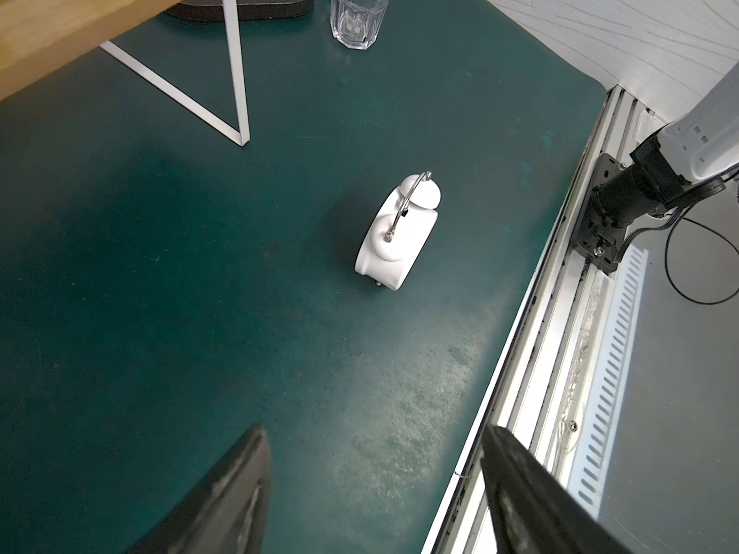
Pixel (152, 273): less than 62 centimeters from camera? yes
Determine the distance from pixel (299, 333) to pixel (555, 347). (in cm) They're about 28.8 centimeters apart.
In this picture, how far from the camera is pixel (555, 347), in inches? Somewhere near 13.9 inches.
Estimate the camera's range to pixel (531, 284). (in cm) Estimated at 38.6 centimeters.
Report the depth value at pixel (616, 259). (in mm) Estimated at 401 millimeters.
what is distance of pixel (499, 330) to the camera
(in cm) 34.5 centimeters or so.
